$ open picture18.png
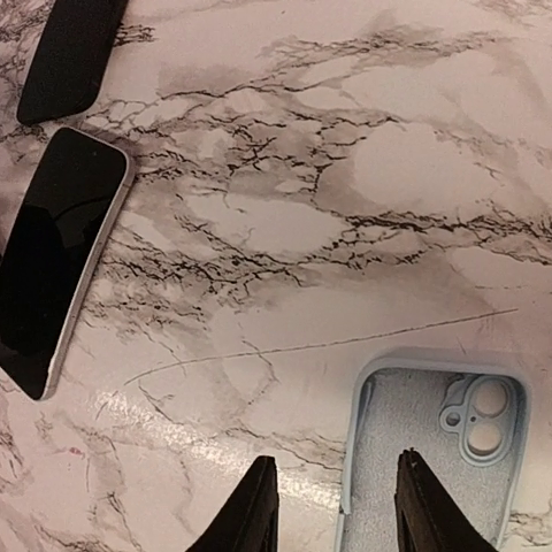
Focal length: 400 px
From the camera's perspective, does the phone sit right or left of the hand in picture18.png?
left
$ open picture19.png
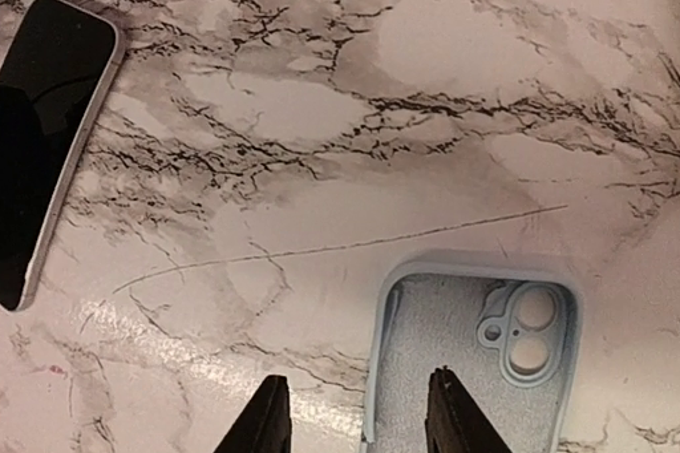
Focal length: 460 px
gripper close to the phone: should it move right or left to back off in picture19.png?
right
